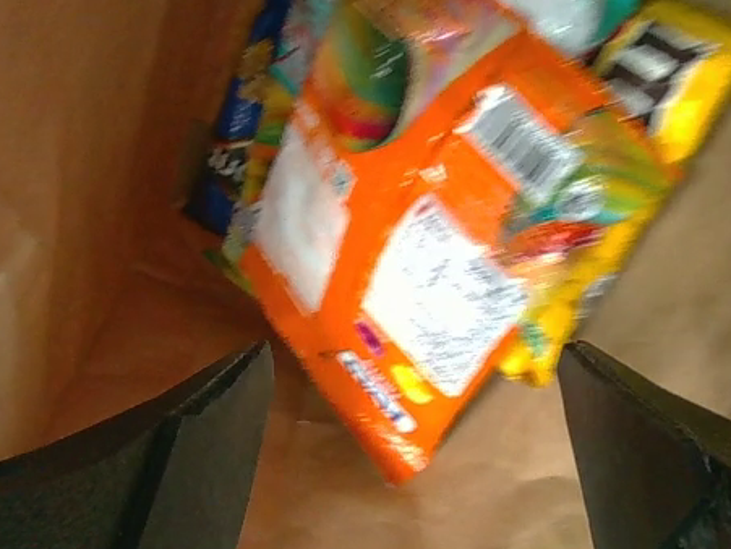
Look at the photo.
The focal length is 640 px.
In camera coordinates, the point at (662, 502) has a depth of 3 in.
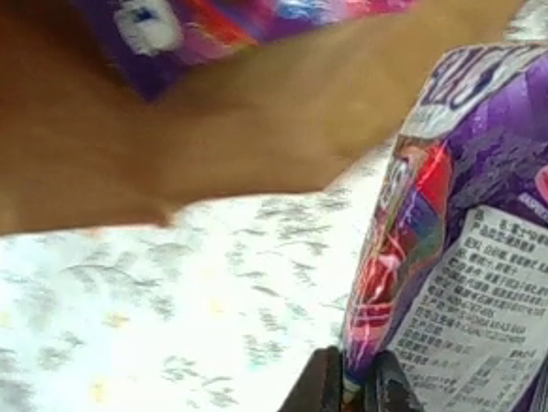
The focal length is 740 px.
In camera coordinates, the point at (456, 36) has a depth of 12 in.
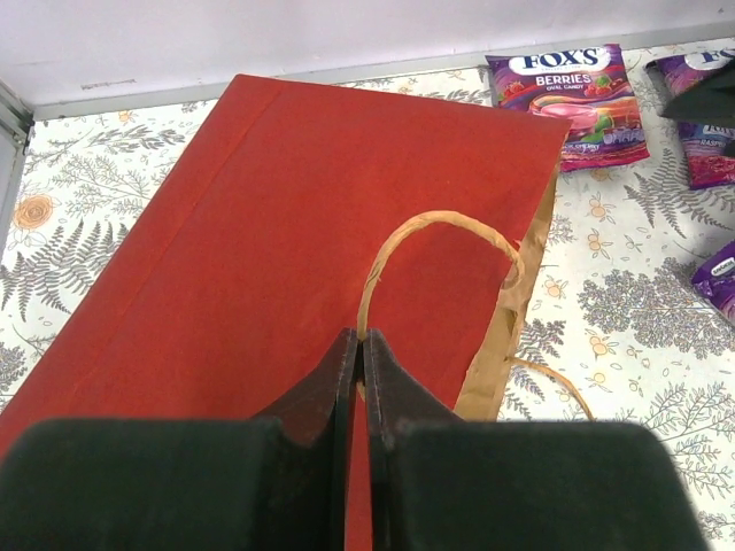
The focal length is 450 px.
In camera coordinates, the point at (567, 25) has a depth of 20 in.
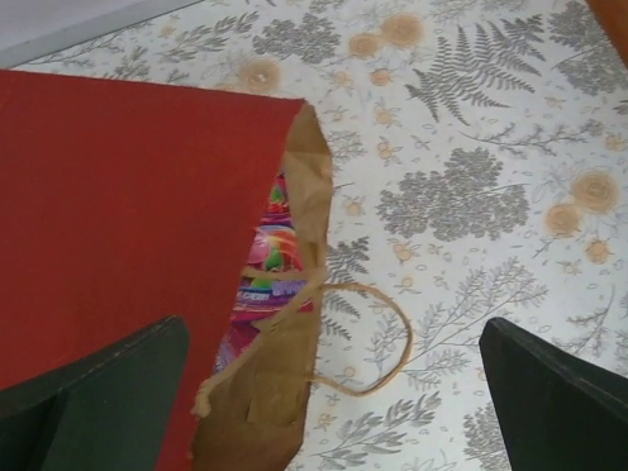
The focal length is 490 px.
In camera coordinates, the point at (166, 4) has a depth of 21 in.
